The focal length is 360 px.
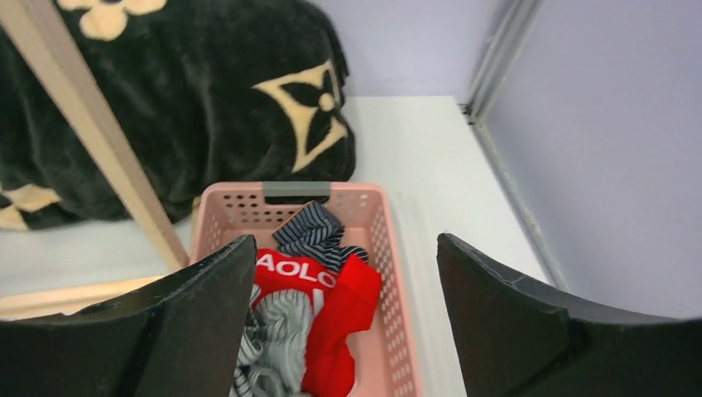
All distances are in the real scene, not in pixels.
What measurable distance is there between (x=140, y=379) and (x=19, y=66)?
415mm

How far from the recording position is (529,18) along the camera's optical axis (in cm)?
55.3

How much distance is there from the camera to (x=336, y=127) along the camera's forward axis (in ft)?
1.36

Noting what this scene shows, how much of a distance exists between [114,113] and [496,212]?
50.2cm

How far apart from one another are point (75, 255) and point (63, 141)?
14.7 centimetres

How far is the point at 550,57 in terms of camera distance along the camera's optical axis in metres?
0.53

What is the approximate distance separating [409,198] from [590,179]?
0.791 feet

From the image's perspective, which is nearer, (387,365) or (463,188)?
(387,365)

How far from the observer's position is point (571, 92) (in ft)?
1.63

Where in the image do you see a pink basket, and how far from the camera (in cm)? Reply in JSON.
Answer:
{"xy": [387, 248], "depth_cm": 39.5}

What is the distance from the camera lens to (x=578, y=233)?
49.8cm

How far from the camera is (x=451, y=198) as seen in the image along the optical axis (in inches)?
21.39

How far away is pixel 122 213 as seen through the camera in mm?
439

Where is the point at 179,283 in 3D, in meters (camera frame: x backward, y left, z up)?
(-0.092, 0.044, -0.021)

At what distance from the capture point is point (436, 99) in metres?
0.69

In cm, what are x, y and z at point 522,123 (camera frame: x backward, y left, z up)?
(-59.8, -29.1, 12.8)

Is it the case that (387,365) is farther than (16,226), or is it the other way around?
(16,226)
